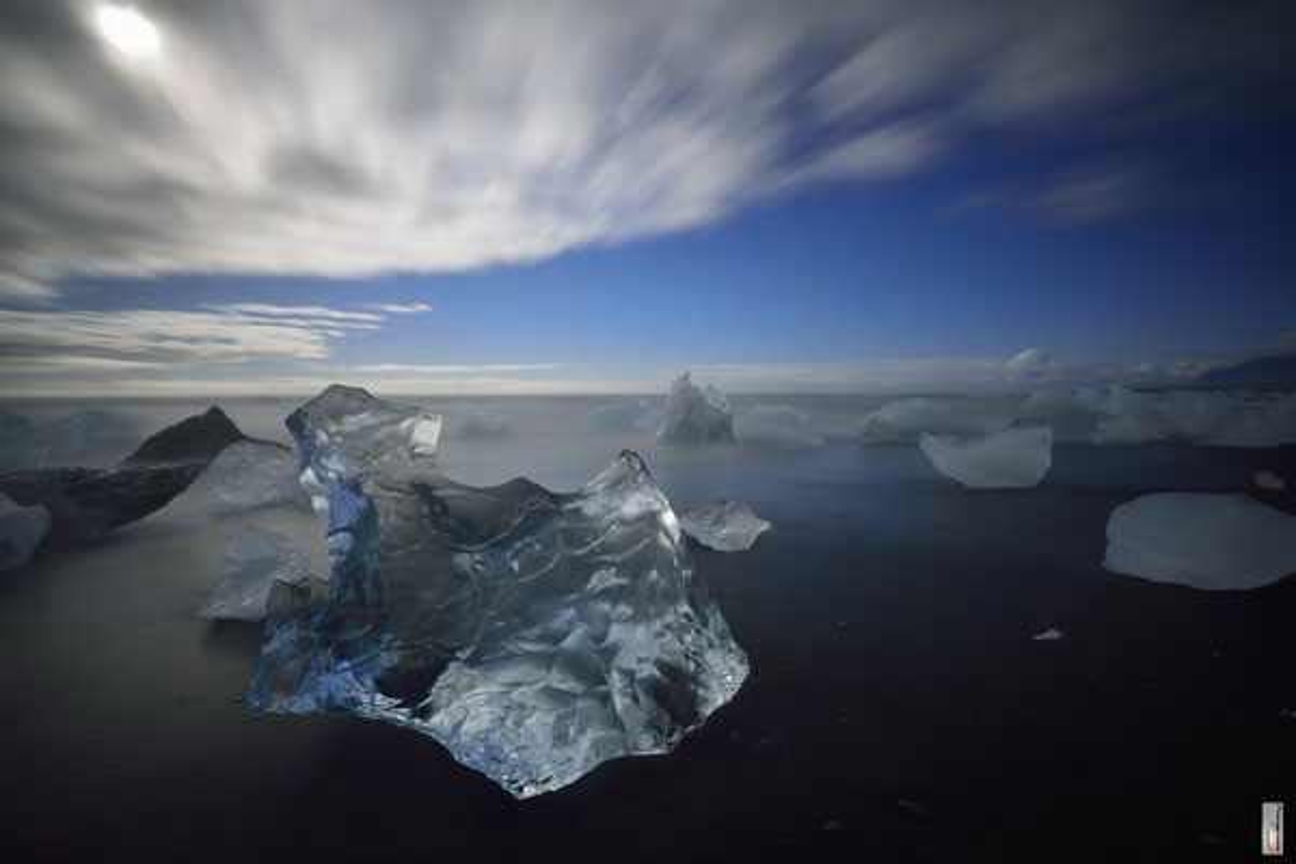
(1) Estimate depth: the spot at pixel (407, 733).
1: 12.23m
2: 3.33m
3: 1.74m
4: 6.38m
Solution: 3: 1.74m
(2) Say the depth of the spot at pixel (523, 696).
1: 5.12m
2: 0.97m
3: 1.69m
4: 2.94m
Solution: 3: 1.69m
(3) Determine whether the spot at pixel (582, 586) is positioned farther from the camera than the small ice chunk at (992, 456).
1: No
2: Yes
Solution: 1: No
